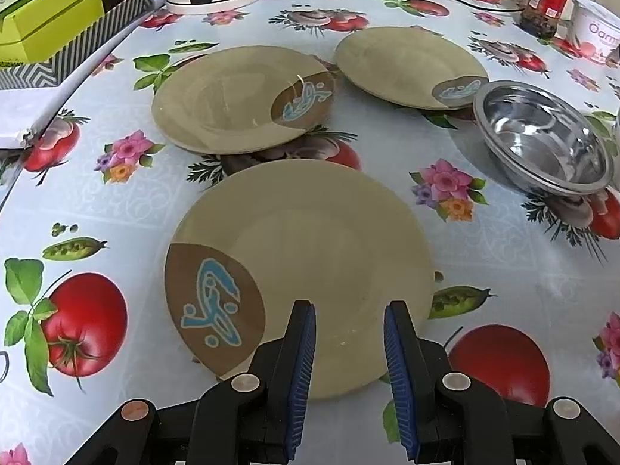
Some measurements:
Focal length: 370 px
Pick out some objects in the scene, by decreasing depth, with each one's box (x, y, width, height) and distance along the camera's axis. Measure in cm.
beige plate: [335, 27, 153, 84]; 33.5 cm
metal bowl: [473, 81, 140, 116]; 29.5 cm
beige plate: [152, 46, 183, 109]; 27.9 cm
beige plate: [165, 160, 269, 239]; 21.3 cm

